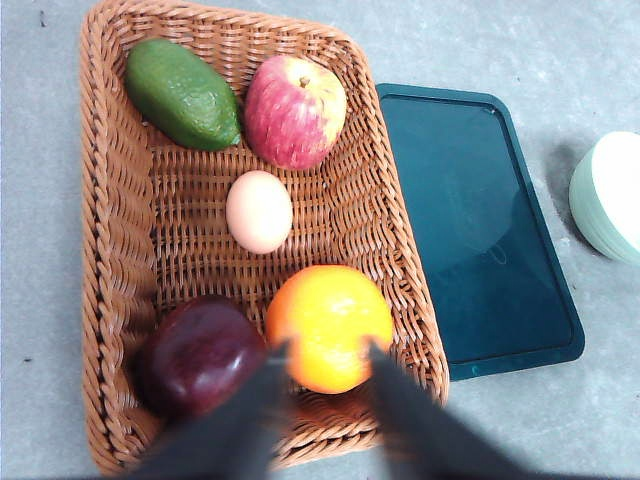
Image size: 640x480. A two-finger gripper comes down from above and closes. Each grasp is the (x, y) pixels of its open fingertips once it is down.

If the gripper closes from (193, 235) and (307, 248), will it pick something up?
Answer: Yes

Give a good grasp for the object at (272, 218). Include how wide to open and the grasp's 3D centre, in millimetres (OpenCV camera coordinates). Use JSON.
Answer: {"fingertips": [[207, 218], [298, 225]], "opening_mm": 65, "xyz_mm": [-55, -12, 319]}

